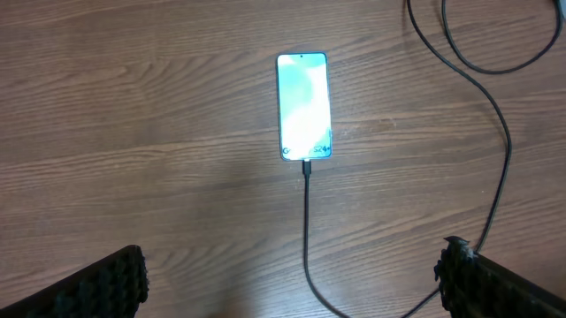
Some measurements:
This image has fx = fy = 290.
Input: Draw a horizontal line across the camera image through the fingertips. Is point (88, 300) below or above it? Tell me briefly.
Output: In the camera image, point (88, 300) is below the fingertips.
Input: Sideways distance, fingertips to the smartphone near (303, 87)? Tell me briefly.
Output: Best guess: 2.9 centimetres to the right.
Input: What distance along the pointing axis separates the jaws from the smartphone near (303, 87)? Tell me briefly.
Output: About 35.9 centimetres, forward only.
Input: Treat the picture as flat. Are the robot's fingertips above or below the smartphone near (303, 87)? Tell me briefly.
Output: The robot's fingertips appear below the smartphone near (303, 87) in the picture.
